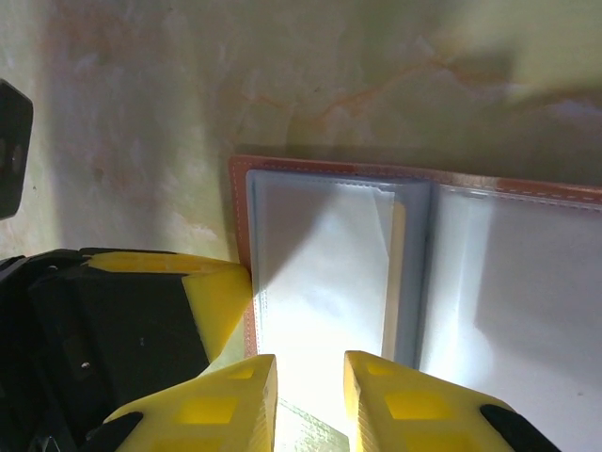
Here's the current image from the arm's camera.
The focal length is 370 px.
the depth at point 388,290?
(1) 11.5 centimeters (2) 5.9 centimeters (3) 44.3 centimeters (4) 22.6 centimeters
1
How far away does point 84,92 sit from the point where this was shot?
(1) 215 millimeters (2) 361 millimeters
1
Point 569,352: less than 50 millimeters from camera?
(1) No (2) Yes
1
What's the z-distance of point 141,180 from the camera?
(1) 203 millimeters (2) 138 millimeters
1
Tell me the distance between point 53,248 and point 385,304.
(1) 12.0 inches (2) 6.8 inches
1
